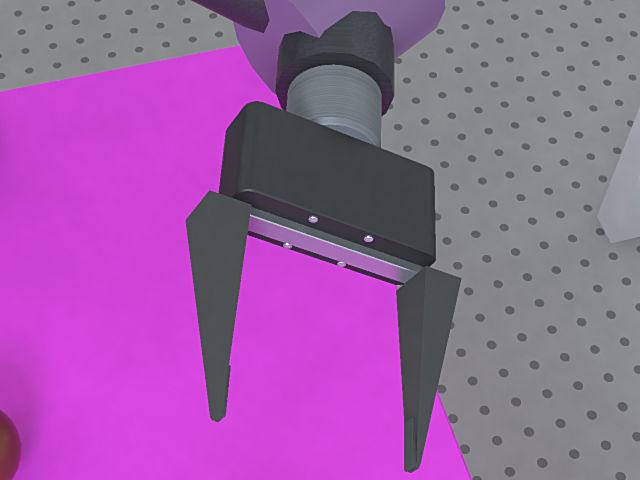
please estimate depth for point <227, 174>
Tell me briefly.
From the viewpoint of this photo, point <227, 174> is 23.4 inches away.

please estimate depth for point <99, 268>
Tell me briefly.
From the viewpoint of this photo, point <99, 268> is 33.5 inches away.

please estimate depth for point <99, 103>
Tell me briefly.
From the viewpoint of this photo, point <99, 103> is 37.2 inches away.

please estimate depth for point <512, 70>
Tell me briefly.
From the viewpoint of this photo, point <512, 70> is 75.9 inches away.

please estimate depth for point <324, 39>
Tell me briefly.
From the viewpoint of this photo, point <324, 39> is 25.2 inches away.

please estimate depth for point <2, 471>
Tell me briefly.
From the viewpoint of this photo, point <2, 471> is 28.0 inches away.

